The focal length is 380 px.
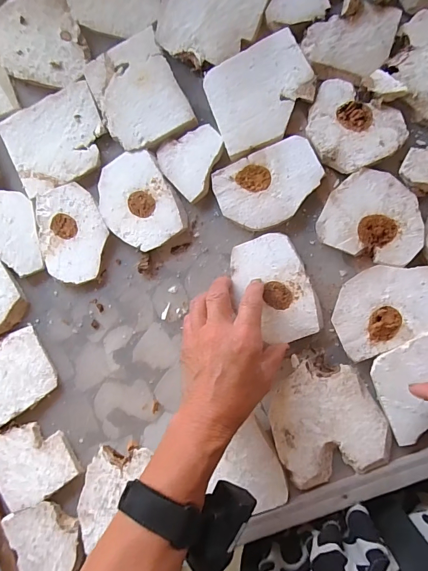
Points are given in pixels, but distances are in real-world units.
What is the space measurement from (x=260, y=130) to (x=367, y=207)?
0.130 m

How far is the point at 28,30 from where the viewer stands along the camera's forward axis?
0.428 metres

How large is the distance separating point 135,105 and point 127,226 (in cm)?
12.8

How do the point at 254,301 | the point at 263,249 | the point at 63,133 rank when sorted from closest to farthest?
the point at 254,301 < the point at 263,249 < the point at 63,133

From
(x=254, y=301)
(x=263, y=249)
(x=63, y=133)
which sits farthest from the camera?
(x=63, y=133)

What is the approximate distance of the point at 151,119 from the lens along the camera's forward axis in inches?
16.02

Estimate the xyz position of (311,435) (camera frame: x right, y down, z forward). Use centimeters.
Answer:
(9.5, 14.6, 37.4)

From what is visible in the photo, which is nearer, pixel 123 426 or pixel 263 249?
pixel 263 249

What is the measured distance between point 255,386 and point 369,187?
214mm

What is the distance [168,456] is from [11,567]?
0.918 feet

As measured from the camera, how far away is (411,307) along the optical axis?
355 mm

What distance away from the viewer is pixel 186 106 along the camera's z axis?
400 mm

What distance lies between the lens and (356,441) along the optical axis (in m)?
0.364

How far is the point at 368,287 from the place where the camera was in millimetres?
362

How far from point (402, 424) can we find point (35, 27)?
56.6 centimetres

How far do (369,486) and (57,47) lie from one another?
560 millimetres

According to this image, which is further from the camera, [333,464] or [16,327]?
[16,327]

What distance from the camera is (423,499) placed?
0.386 meters

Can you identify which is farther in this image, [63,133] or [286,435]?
[63,133]

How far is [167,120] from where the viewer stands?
404 mm

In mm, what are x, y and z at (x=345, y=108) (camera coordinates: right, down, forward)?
(127, -171, 370)

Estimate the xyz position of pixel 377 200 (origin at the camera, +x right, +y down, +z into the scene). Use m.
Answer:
(0.155, -0.081, 0.363)

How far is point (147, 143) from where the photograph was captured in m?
0.412
